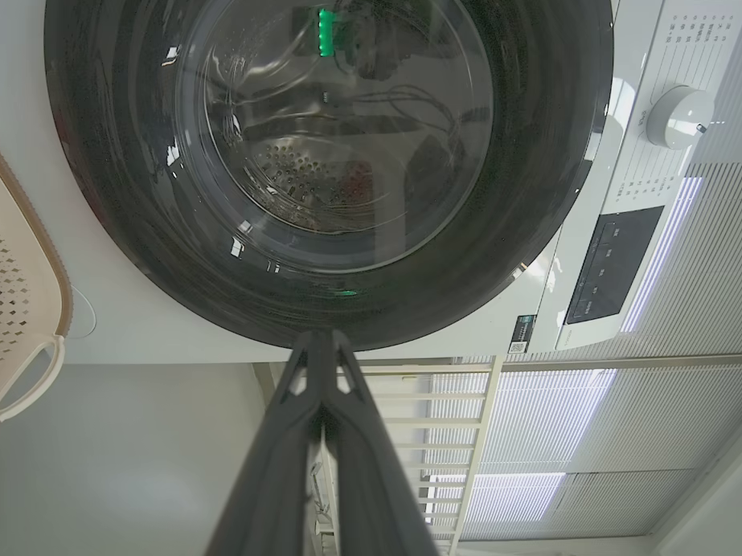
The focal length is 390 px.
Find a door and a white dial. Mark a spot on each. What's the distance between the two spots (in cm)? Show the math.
Door: pixel (543, 154), depth ~ 34.6 cm
White dial: pixel (678, 116), depth ~ 35.3 cm
Offset across the image ~ 14.3 cm
Depth offset = 35.3 - 34.6 = 0.7 cm
Straight-line distance = sqrt(offset across the image**2 + depth offset**2) = sqrt(14.3**2 + 0.7**2) = 14.3 cm
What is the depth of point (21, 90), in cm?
35.4
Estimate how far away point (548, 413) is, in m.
2.095
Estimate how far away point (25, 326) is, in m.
0.439
